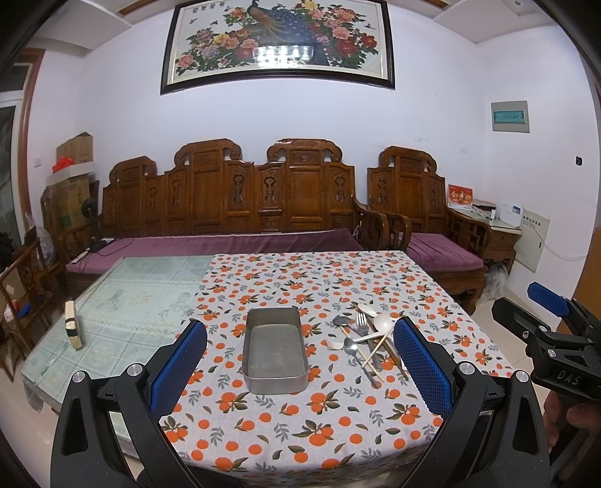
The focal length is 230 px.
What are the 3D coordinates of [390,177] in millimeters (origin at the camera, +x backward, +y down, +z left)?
(-1568, -581, -673)

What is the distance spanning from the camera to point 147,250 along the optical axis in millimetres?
1285

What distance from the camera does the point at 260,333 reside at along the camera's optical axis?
531 mm

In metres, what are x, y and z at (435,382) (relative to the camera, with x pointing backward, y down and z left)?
(-0.067, 0.048, -0.051)

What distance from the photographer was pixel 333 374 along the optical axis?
424mm

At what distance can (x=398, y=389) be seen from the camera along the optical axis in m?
0.372

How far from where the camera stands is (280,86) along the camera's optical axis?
1329mm

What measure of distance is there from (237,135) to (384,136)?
108.2cm

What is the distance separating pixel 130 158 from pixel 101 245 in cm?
74.9

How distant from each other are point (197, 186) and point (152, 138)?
620 mm

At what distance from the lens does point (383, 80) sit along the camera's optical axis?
130.4cm

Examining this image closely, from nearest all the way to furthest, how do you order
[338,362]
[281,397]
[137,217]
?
[281,397] → [338,362] → [137,217]

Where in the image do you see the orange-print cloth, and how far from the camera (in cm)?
[300, 431], 30.4 cm

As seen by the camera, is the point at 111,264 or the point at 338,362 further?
the point at 111,264

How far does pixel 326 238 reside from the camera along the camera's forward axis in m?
1.453

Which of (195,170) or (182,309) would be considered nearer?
(182,309)

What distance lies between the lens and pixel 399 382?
38.8cm

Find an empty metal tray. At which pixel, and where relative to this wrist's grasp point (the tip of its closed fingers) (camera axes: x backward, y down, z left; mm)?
[275,349], offset (-355, 175, 55)

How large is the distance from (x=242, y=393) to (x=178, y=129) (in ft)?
5.862
